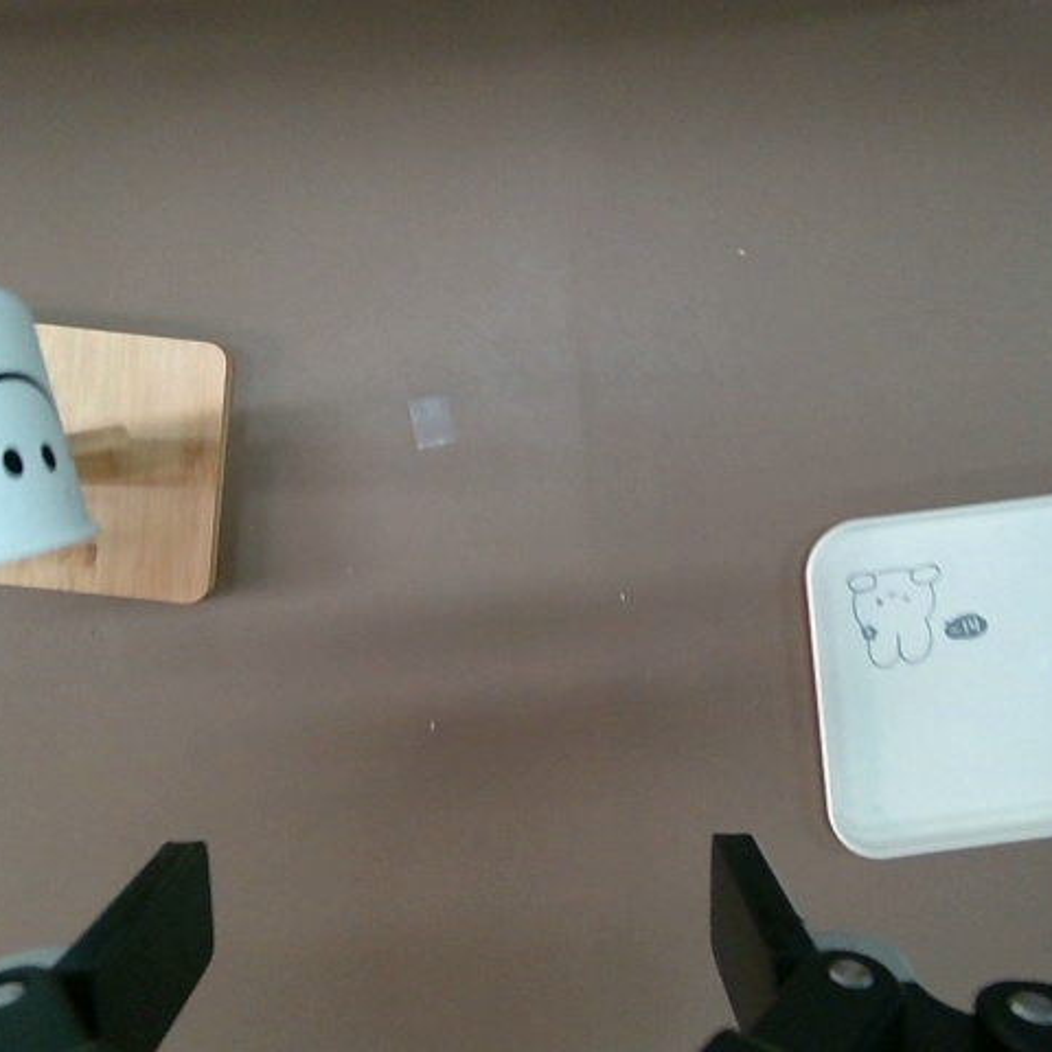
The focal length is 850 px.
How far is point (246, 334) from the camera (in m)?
0.519
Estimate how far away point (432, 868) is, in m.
0.547
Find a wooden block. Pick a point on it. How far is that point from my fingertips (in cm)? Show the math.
Where the fingertips would meet: at (466, 856), depth: about 16.4 cm
Wooden block: at (150, 476), depth: about 52.0 cm
Forward = object depth - fingertip depth = 52.0 - 16.4 = 35.6 cm
Right of the fingertips: about -21.7 cm
Down from the fingertips: about -9.9 cm
Total distance = sqrt(forward^2 + right^2 + down^2) = sqrt(35.6^2 + (-21.7)^2 + (-9.9)^2) = 42.9 cm
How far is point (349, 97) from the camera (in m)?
0.509
